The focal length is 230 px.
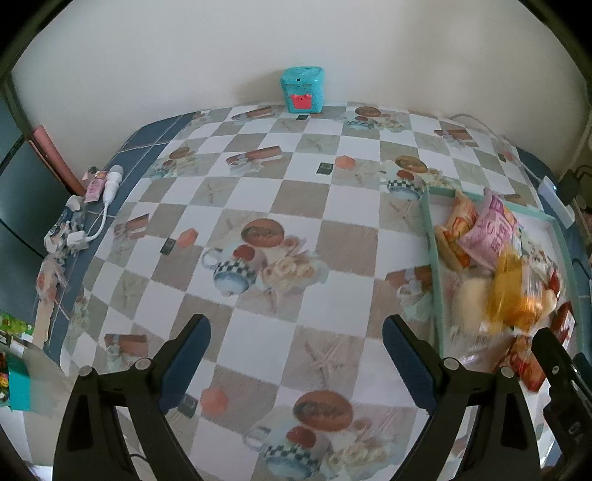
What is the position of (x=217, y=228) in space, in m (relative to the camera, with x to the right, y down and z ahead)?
(-0.098, -0.033, 0.276)

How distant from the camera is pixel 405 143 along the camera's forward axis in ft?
1.039

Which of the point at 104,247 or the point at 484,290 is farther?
the point at 104,247

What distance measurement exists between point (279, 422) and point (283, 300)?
0.120 m

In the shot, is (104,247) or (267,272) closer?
(267,272)

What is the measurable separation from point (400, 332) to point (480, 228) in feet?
0.528

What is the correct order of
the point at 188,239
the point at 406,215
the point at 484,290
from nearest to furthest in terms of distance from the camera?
the point at 484,290 → the point at 406,215 → the point at 188,239

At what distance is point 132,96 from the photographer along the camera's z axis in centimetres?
44.4

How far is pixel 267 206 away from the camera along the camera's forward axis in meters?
0.282

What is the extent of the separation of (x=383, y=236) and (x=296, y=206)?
11.0 cm

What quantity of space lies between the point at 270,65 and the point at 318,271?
45.5 cm

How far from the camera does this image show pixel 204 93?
0.443 metres

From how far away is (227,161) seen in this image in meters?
0.343

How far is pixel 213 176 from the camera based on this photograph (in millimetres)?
329

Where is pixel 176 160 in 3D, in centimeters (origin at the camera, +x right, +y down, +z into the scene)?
(-23.3, -18.5, 37.7)

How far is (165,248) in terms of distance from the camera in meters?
0.272

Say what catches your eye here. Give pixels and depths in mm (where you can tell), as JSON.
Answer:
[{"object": "pink pack", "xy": [488, 229], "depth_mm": 158}, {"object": "white charger cable", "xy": [107, 192]}, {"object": "tray", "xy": [430, 237], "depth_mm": 209}, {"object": "teal box", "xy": [304, 90], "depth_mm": 340}]

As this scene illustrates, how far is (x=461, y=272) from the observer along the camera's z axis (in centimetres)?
18.6
